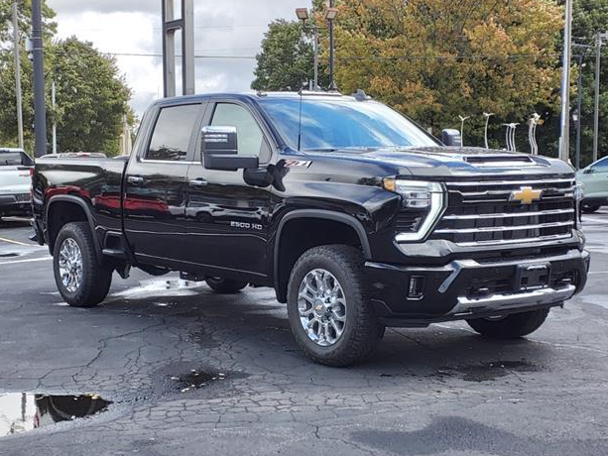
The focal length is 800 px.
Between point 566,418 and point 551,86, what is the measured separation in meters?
35.2

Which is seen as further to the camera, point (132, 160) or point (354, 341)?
point (132, 160)

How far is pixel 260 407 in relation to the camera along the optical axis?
4.91m

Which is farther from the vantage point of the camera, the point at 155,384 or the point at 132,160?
the point at 132,160

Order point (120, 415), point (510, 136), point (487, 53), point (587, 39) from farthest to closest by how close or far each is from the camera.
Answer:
point (587, 39), point (487, 53), point (510, 136), point (120, 415)

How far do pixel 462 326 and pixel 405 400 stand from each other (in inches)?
94.4

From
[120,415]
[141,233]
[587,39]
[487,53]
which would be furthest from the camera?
[587,39]

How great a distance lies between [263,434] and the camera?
441cm

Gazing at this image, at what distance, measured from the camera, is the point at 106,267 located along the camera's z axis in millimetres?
8315

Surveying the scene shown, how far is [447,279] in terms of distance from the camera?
16.8 feet

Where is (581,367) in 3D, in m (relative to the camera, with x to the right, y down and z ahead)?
(1.98, 1.00, 5.72)

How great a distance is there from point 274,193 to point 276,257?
485mm

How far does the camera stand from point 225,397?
5.17m

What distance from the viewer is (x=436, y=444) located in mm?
4178

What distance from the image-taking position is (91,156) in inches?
342

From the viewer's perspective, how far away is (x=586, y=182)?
72.0 feet

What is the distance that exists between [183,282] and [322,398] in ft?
18.2

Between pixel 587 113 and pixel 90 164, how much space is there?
46.1 m

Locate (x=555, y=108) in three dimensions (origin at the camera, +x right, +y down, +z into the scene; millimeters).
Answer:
(13222, -6272, 42062)

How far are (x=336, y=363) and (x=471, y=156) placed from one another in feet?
5.68

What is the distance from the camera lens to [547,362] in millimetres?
5872

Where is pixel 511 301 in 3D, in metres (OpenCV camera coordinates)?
(1.39, 0.49, 5.36)

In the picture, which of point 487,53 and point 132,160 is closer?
point 132,160
